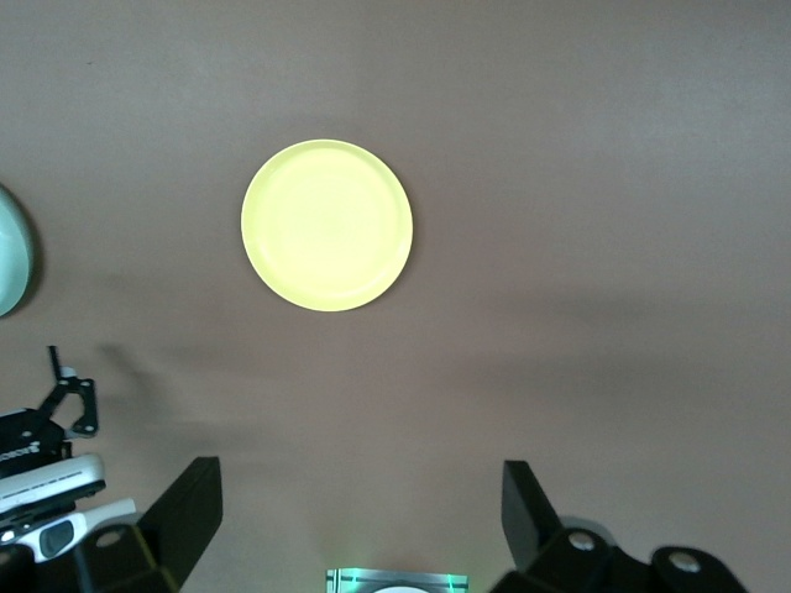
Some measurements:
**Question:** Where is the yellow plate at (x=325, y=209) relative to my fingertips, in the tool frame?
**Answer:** 6.6 cm to the left, 11.5 cm up, 37.9 cm forward.

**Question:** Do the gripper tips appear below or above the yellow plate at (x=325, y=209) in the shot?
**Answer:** Below.

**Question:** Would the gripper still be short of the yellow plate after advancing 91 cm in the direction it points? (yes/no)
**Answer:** No.

